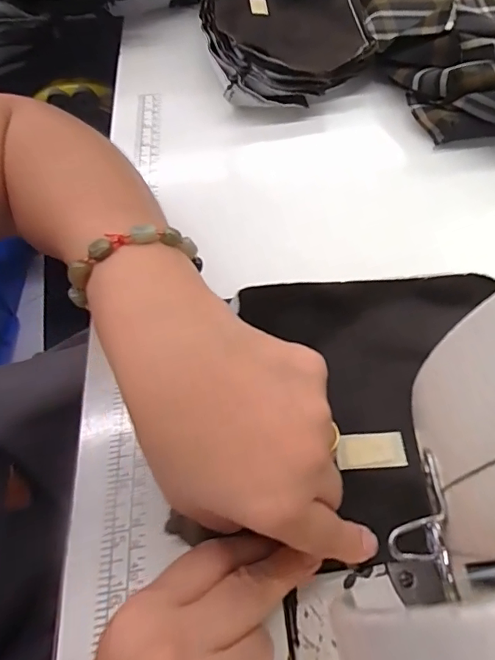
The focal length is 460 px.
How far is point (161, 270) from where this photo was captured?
233mm

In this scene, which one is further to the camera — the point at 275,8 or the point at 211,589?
the point at 275,8

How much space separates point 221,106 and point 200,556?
0.376m

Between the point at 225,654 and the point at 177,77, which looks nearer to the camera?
the point at 225,654

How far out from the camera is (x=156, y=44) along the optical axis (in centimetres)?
48.8

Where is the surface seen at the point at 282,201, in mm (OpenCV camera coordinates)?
(37, -131, 441)

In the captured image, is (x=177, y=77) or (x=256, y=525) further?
(x=177, y=77)

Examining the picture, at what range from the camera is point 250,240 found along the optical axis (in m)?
0.459

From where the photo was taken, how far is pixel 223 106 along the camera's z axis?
43.4cm

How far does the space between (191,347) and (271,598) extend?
0.393ft

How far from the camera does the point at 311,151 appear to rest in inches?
16.28

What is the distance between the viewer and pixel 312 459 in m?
0.216

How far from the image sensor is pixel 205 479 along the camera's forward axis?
214mm

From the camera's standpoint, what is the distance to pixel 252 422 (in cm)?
21.3

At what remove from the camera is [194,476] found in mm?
215

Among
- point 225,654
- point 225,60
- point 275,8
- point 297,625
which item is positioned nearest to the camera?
point 225,654

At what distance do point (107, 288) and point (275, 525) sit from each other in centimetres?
12.5

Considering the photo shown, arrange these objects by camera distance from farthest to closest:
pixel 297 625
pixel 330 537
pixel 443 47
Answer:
pixel 443 47 > pixel 297 625 > pixel 330 537

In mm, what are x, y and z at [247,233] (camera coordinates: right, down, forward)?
(3, -101, 455)

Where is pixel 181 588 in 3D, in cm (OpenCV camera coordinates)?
(-2.4, 10.2, 22.5)

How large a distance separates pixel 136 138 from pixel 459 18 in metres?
0.305

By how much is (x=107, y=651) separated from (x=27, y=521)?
0.920 ft

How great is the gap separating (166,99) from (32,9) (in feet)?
0.546
